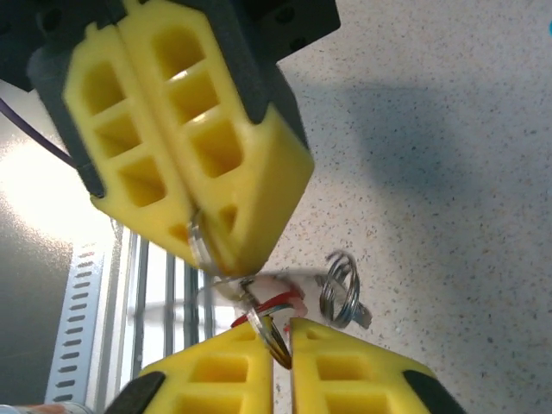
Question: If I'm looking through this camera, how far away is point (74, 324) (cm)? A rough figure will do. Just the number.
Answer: 32

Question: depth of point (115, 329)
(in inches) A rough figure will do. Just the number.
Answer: 12

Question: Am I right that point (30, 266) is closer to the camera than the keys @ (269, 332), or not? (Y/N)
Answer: N

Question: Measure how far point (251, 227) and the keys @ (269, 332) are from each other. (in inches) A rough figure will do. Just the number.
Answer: 1

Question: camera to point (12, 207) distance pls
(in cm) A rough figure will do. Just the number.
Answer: 41

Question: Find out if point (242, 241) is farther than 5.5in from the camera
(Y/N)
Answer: N

